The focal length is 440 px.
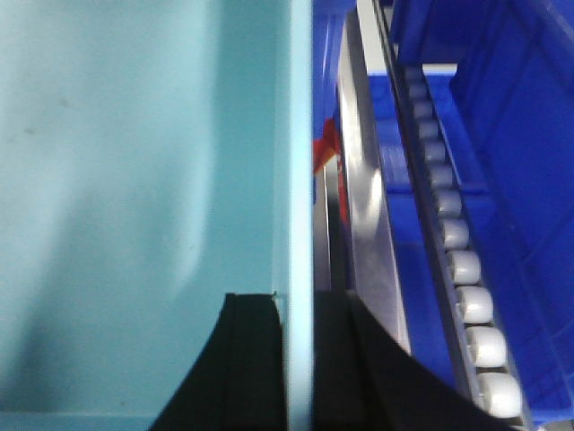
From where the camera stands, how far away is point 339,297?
0.10 meters

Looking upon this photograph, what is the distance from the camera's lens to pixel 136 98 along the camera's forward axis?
22.4 centimetres

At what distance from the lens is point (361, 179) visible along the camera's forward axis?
1.432 feet

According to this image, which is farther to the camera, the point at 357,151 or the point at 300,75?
the point at 357,151

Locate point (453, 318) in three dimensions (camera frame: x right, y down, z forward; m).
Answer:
(0.141, 0.099, 0.379)

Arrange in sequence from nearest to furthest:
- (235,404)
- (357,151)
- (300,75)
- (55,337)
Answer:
(235,404) → (300,75) → (55,337) → (357,151)

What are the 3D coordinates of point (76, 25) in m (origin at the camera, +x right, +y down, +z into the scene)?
(-0.105, -0.088, 0.226)

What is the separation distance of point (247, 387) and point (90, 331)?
151 mm

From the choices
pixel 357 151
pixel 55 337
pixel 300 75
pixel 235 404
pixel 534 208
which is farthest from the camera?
pixel 357 151

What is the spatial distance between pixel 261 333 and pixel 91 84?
0.595 ft

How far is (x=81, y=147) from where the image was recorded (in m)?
0.23

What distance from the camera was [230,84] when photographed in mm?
221

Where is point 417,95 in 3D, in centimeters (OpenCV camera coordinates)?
(16.7, -13.5, 57.0)

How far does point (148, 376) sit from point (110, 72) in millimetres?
147

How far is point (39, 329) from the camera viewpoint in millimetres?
205

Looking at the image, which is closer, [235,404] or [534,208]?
[235,404]

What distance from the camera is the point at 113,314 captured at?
0.676 feet

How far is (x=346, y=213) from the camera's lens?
0.43 metres

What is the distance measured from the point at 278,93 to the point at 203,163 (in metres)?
0.09

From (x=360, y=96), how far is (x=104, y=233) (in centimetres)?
37.5

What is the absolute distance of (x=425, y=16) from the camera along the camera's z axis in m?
0.50

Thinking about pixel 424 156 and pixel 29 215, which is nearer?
pixel 29 215

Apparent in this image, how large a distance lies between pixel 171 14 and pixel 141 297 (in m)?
0.14
